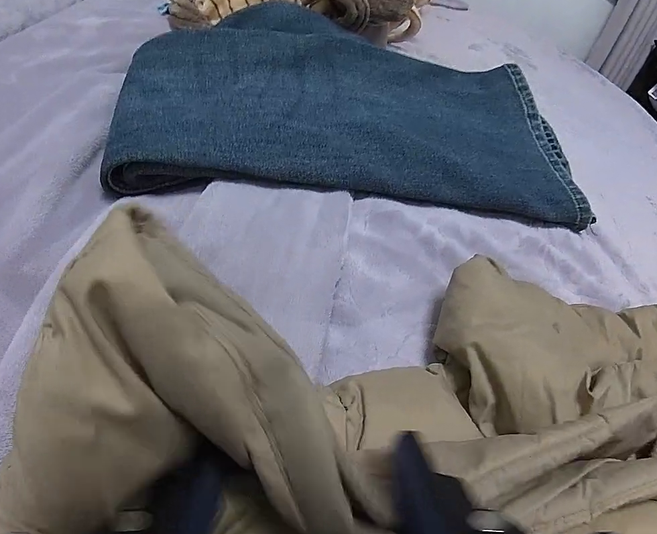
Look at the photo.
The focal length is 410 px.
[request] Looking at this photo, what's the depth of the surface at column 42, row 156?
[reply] Close to 248 mm.
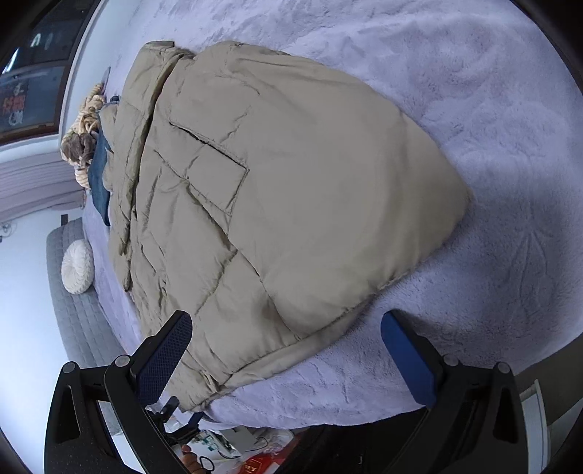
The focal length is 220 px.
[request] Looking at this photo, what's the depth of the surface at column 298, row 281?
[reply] Close to 107 mm.
